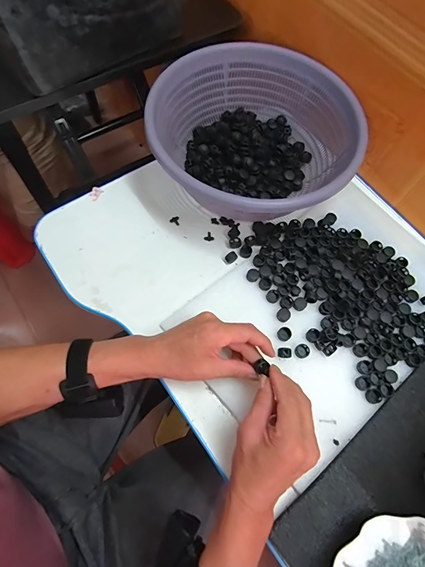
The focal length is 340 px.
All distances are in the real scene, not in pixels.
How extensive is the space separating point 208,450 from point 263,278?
225 millimetres

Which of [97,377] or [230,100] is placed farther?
[230,100]

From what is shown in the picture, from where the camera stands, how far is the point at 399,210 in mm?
542

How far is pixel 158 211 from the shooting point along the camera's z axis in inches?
20.20

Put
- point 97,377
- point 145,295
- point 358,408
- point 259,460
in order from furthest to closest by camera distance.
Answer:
point 145,295, point 358,408, point 97,377, point 259,460

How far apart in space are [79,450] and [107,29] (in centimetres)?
59.2

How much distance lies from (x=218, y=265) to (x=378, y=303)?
22.5 centimetres

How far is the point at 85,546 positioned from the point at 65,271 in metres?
0.34

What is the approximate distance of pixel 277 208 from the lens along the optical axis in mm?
406

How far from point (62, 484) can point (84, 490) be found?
3.2cm

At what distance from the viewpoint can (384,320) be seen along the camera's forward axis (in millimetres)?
449

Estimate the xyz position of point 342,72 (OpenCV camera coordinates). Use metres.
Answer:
(0.191, -0.310, 0.498)

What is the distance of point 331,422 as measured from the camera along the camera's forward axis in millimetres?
401

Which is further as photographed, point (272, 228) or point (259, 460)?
point (272, 228)

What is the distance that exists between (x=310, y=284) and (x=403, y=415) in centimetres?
19.0

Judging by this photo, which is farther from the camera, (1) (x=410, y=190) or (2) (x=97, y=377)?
(1) (x=410, y=190)

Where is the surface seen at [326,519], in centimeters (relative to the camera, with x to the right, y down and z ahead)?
(12.0, 24.8, 35.7)

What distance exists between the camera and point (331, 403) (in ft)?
1.35

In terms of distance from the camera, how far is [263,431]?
335mm

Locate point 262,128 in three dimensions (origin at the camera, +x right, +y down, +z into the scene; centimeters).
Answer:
(8.1, -25.1, 55.0)

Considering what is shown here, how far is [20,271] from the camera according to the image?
115.7cm

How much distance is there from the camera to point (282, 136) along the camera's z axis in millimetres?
550

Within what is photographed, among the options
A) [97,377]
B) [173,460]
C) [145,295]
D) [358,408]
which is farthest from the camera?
[173,460]
